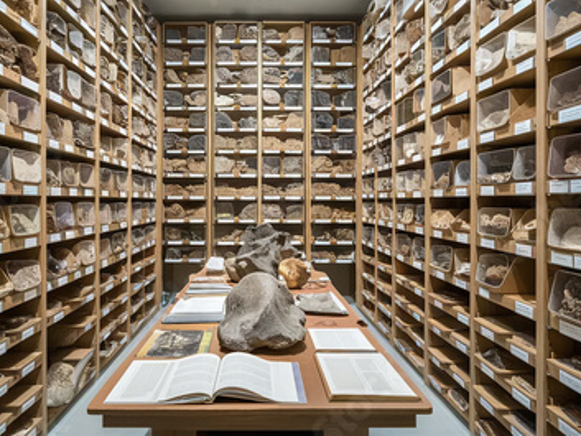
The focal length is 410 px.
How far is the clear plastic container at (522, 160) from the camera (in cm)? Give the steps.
Opposite edges: (523, 146), (524, 180)
Actual size ≈ 19.0 cm
Size in the image = √((524 − 523)² + (180 − 146)²) = 34 px
Depth = focal length × actual size ÷ size in the image = 410 × 19.0 ÷ 34 = 229.1 cm
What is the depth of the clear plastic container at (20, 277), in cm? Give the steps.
Opposite edges: (5, 271), (40, 271)
Actual size ≈ 21.5 cm
Size in the image = 40 − 5 = 35 px
Depth = focal length × actual size ÷ size in the image = 410 × 21.5 ÷ 35 = 251.9 cm
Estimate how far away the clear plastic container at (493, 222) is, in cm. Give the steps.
Opposite edges: (477, 221), (515, 221)
Actual size ≈ 22.7 cm
Size in the image = 515 − 477 = 38 px
Depth = focal length × actual size ÷ size in the image = 410 × 22.7 ÷ 38 = 244.9 cm
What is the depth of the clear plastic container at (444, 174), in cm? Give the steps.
Opposite edges: (442, 160), (442, 189)
Actual size ≈ 22.3 cm
Size in the image = 189 − 160 = 29 px
Depth = focal length × actual size ÷ size in the image = 410 × 22.3 ÷ 29 = 315.3 cm
